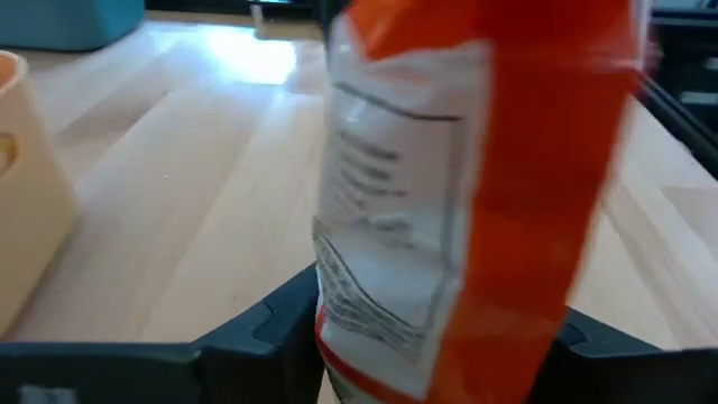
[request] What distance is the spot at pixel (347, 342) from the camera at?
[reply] 2.6 in.
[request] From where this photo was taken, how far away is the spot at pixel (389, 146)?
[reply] 2.0 in.
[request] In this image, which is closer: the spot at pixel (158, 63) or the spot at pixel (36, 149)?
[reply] The spot at pixel (36, 149).
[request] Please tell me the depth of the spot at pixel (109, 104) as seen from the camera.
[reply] 11.5 in.
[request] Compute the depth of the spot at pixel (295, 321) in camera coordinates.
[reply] 2.6 in.
